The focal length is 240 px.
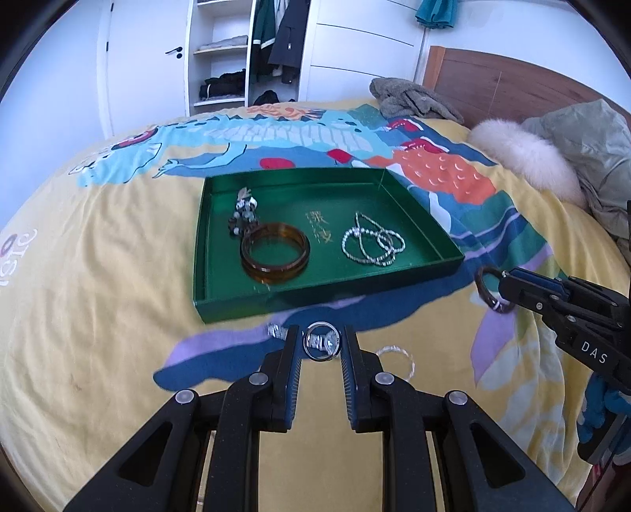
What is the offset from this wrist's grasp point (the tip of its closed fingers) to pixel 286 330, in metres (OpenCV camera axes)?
(-0.030, 0.019, 0.075)

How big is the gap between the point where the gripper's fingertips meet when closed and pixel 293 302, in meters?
0.089

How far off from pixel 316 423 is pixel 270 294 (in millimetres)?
112

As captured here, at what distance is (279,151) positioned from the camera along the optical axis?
0.459m

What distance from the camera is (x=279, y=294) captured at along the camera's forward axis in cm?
20.2

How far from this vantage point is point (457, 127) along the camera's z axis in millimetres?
612

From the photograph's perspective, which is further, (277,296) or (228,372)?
(277,296)

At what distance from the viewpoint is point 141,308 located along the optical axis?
0.198 meters

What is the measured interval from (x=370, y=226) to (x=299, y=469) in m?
0.292

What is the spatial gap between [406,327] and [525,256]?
0.249 meters

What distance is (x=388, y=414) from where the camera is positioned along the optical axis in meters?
0.061

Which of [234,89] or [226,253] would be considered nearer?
[226,253]

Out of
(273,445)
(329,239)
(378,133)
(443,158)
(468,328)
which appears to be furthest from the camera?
(378,133)

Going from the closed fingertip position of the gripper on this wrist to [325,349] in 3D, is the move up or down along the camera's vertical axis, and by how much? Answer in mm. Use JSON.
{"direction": "down", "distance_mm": 34}

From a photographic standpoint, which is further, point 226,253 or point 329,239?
point 329,239

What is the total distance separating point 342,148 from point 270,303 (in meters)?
0.418

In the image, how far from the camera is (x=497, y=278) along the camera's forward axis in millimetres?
283

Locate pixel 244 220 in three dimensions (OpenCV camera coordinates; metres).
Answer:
(-0.094, -0.059, 0.285)

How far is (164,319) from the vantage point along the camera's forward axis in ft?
0.641

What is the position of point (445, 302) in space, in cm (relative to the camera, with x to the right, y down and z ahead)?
(14.1, 3.8, 25.0)

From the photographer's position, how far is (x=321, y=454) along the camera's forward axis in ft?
0.470

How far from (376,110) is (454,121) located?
303 mm

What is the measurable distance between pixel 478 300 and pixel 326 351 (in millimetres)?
200

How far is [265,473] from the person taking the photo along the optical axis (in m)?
0.127

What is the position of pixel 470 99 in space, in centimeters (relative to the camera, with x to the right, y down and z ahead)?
(67.7, -76.7, 74.6)

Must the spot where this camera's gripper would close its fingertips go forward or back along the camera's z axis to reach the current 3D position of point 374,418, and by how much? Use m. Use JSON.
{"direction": "back", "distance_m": 0.069}

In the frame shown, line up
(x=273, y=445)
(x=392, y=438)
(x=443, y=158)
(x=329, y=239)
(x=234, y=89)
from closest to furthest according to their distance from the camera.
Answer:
(x=392, y=438) < (x=273, y=445) < (x=329, y=239) < (x=443, y=158) < (x=234, y=89)
